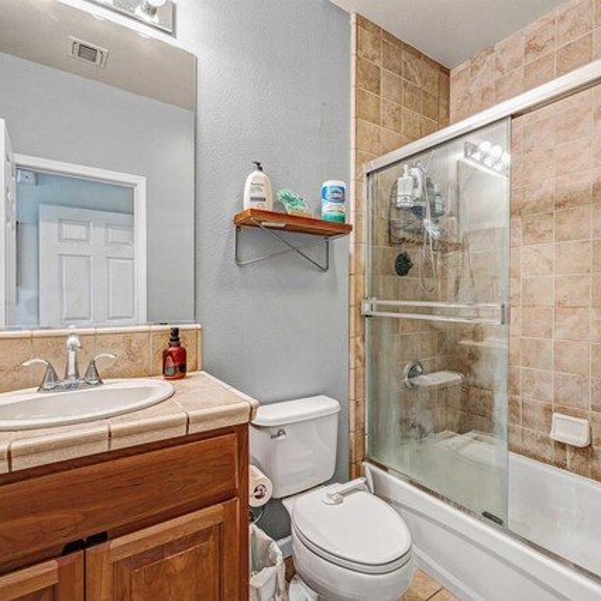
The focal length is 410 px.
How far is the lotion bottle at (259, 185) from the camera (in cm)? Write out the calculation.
Edge pixels: (259, 161), (257, 209)
Physical size ≈ 18.7 cm
Size in pixels = √((259 − 257)² + (209 − 161)²) = 48 px
Depth = focal length × physical size ÷ size in pixels = 410 × 18.7 ÷ 48 = 159.7 cm
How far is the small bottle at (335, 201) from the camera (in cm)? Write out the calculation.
Edge pixels: (333, 179), (333, 222)
Physical size ≈ 18.7 cm
Size in pixels = 222 − 179 = 43 px
Depth = focal length × physical size ÷ size in pixels = 410 × 18.7 ÷ 43 = 178.3 cm
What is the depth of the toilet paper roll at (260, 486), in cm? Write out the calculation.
Edge pixels: (253, 464), (253, 507)
Physical size ≈ 14.6 cm
Size in pixels = 507 − 464 = 43 px
Depth = focal length × physical size ÷ size in pixels = 410 × 14.6 ÷ 43 = 139.2 cm
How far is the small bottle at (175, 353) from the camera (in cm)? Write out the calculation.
Edge pixels: (174, 327), (174, 379)
Physical size ≈ 17.7 cm
Size in pixels = 379 − 327 = 52 px
Depth = focal length × physical size ÷ size in pixels = 410 × 17.7 ÷ 52 = 139.6 cm
